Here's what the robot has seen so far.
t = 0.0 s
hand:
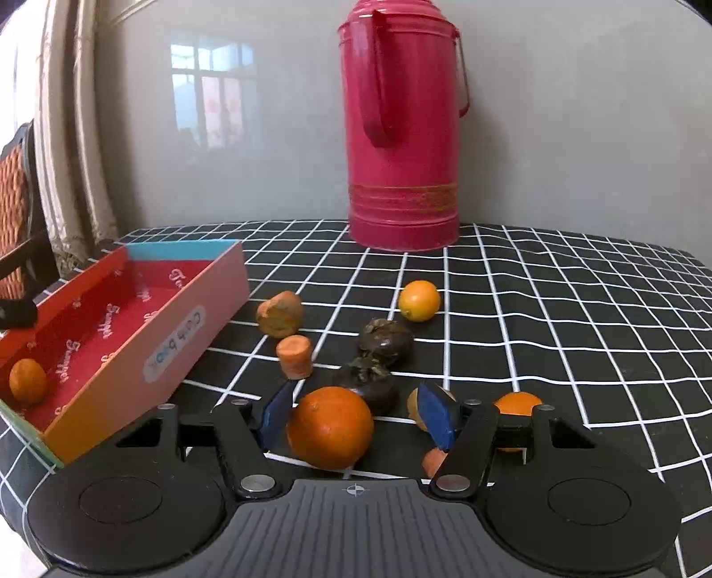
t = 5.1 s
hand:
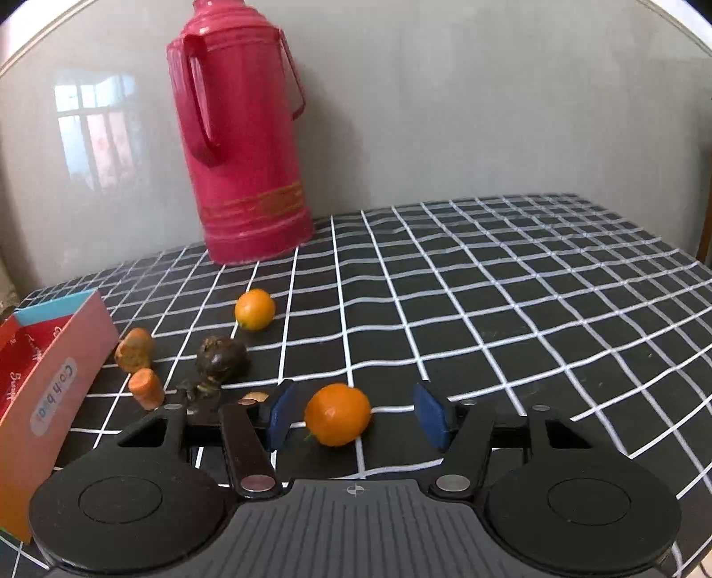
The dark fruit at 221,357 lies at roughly 0.21 metres from the camera.
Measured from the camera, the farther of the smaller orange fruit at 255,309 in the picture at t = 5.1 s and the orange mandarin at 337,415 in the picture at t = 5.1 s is the smaller orange fruit.
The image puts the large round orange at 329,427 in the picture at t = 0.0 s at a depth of 0.14 metres.
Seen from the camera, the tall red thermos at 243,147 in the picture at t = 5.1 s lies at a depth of 0.32 metres.
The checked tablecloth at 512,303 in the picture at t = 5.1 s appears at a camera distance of 0.25 metres.
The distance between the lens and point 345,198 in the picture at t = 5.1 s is 0.49 metres.
